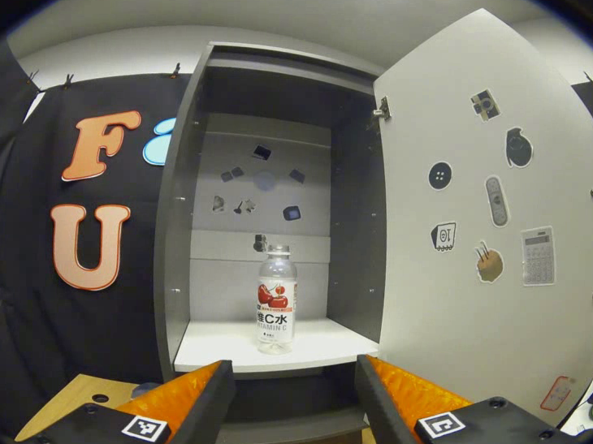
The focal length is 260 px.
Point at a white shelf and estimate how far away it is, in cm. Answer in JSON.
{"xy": [215, 347], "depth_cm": 42.4}
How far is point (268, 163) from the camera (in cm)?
68.6
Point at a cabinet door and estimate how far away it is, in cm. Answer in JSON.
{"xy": [495, 217], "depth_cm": 21.9}
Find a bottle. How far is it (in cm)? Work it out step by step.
Location: (276, 299)
Edge pixels: (256, 299), (296, 299)
Size in pixels = 296 - 256 = 40 px
True size ≈ 6.4 cm
Depth = focal length * true size / size in pixels = 260 * 6.4 / 40 = 41.6 cm
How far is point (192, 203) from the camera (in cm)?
57.6
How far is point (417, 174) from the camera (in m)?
0.35
